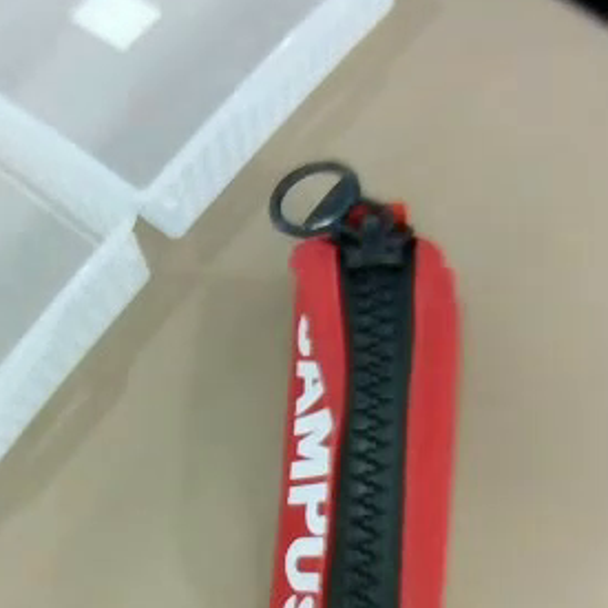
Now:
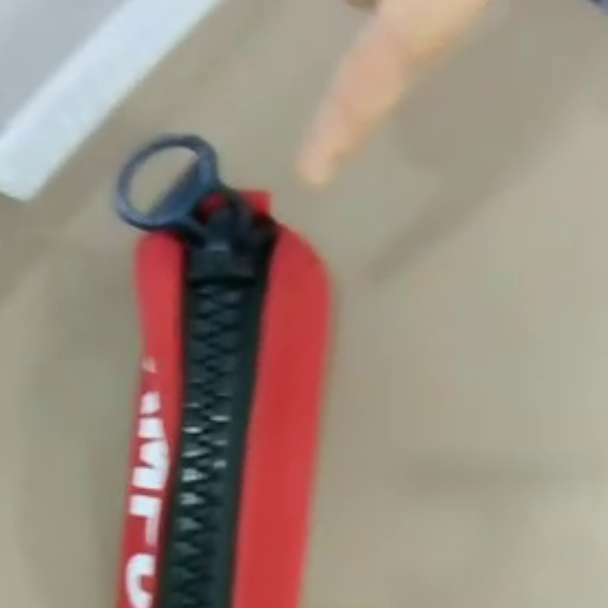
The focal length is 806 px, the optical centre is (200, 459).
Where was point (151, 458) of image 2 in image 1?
[308, 451]
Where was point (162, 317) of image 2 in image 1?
[326, 301]
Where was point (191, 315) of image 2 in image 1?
[352, 297]
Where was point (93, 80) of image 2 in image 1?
[242, 123]
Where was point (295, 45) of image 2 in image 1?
[408, 97]
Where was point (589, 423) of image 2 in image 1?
out of view
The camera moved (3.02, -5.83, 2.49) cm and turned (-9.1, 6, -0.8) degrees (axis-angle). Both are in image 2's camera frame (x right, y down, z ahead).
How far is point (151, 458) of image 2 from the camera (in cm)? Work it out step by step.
In image 1: (308, 451)
Lens distortion: small
Without the rotation = (308, 451) rotated by (9.1, -6, 0.8) degrees = (225, 323)
Disparity in y = 323 - 458 = -135 px
Pixels from centre = 323 - 459 = -136 px
Depth = (focal length × move down - pixels from centre × move ahead) / disparity = (806 × (-5.83) - (-136) × 2.49) / (-135) = (-4698.98 - (-338.64)) / (-135) = -4360.34 / (-135) = 32.3 cm
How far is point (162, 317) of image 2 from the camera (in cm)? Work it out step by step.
In image 1: (326, 301)
Lens distortion: small
Without the rotation = (326, 301) rotated by (9.1, -6, 0.8) degrees = (247, 166)
Disparity in y = 166 - 317 = -151 px
Pixels from centre = 166 - 459 = -293 px
Depth = (focal length × move down - pixels from centre × move ahead) / disparity = (806 × (-5.83) - (-293) × 2.49) / (-151) = (-4698.98 - (-729.57)) / (-151) = -3969.41 / (-151) = 26.3 cm
